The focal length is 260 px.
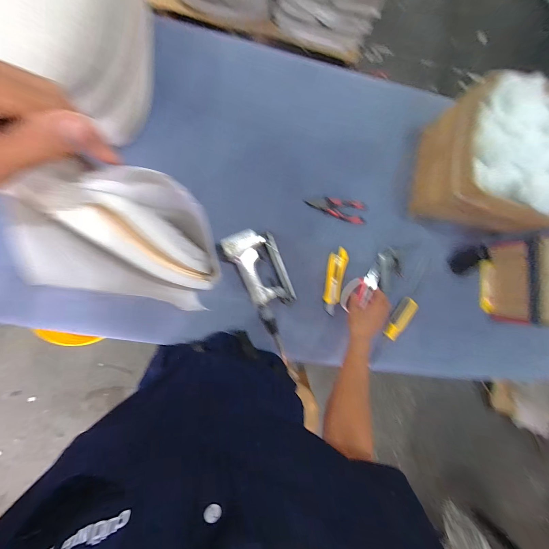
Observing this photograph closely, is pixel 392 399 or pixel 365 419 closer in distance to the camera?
pixel 365 419

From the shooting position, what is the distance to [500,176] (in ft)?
1.656

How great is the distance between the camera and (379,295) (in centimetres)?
62.3

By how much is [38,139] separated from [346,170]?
697 mm

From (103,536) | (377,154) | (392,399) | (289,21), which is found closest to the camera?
(103,536)

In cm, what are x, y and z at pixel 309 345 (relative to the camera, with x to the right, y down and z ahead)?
(9.4, 19.0, 68.2)

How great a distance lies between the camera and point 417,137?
0.651 m

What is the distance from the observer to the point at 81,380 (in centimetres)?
128.2

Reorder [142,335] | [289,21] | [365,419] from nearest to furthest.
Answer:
[365,419] → [142,335] → [289,21]

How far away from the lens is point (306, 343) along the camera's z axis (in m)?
0.685

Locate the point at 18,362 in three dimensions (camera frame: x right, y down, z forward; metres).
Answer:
(-1.217, 0.417, 1.215)

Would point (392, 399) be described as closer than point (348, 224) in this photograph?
No

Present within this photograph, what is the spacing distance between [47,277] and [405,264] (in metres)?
0.731

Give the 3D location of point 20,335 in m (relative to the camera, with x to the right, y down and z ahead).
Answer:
(-1.213, 0.291, 1.221)

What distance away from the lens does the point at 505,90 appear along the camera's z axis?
50.8 centimetres

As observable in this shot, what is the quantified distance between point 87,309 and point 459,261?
0.928 meters

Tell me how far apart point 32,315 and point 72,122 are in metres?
0.631

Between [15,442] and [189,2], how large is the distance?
2176 mm

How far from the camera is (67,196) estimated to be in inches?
7.49

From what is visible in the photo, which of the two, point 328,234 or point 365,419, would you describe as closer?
point 365,419

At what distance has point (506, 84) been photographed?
1.672 feet

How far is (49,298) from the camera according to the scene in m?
0.580

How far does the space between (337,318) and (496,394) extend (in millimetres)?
1384
